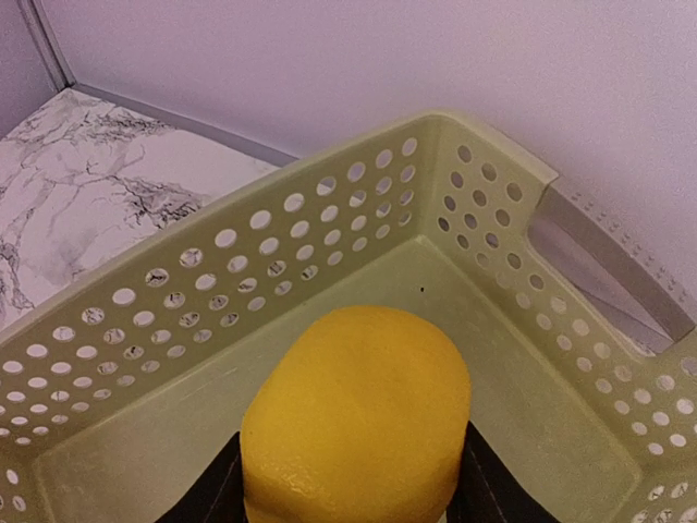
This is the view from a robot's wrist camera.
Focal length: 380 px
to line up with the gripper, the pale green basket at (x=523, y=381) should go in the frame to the left.
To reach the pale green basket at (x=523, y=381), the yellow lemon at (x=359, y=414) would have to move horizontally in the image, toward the right.
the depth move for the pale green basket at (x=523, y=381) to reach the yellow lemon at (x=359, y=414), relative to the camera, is closer
